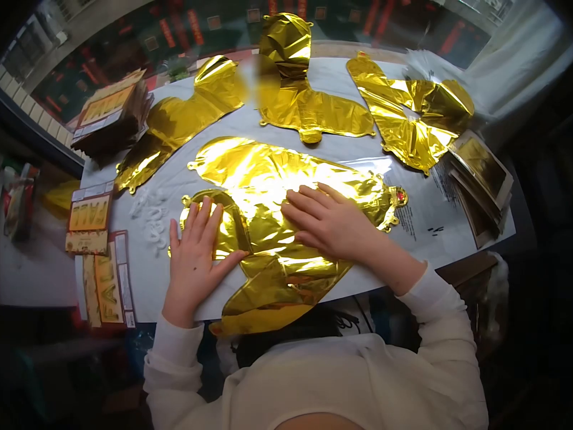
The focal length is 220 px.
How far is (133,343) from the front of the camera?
0.631m

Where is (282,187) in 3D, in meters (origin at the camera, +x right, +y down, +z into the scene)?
(-0.007, -0.050, 0.397)

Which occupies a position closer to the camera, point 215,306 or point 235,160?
point 215,306

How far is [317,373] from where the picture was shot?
0.270m

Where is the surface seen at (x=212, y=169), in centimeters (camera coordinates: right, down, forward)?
(-14.3, -9.0, 40.5)

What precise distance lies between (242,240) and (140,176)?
10.97 inches

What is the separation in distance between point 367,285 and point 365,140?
0.291 meters

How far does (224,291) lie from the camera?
34.3 centimetres

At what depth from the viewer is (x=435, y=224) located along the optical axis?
0.378 meters

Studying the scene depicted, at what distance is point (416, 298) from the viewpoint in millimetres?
293

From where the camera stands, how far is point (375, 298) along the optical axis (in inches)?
26.31

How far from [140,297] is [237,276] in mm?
210

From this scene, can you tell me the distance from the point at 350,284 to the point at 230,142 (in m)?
0.351

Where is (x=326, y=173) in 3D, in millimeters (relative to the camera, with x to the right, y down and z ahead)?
(74, -78, 401)

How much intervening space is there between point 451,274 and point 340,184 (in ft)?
1.544

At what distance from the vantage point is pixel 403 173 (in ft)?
1.335

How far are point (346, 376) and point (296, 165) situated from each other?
1.213 ft

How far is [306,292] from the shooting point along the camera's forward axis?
1.142 ft

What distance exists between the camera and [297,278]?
35.2 cm
